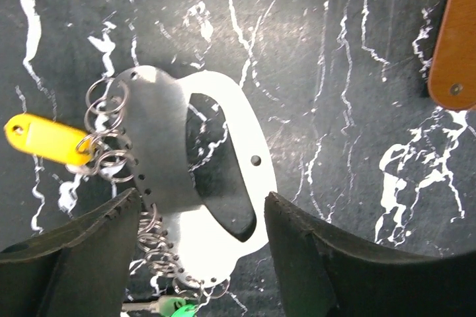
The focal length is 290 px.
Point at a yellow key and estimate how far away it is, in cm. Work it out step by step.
Location: (38, 137)
Edges: (4, 126), (85, 150)
Span in pixels = sqrt((85 - 4)**2 + (150 - 126)**2) = 84 px
True span ~ 4.6 cm
Depth = focal length * true span / span in pixels = 290 * 4.6 / 84 = 15.9 cm
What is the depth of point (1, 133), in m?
0.164
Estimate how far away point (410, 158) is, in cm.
19.4
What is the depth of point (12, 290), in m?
0.052
